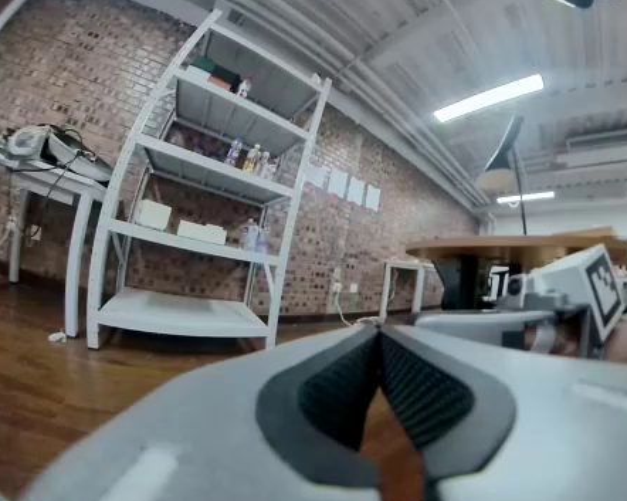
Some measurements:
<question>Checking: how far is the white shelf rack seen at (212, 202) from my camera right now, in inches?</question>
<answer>Approx. 62.2 inches</answer>
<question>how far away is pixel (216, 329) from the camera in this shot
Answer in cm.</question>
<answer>Approx. 110.7 centimeters</answer>
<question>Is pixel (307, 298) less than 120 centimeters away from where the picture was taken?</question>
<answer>No</answer>
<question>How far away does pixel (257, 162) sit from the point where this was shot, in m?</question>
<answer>Approx. 1.213 meters</answer>
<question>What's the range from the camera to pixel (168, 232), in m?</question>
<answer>Approx. 1.454 meters</answer>
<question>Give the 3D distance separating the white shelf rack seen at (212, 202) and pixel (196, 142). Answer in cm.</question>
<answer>Approx. 47.5 centimeters</answer>
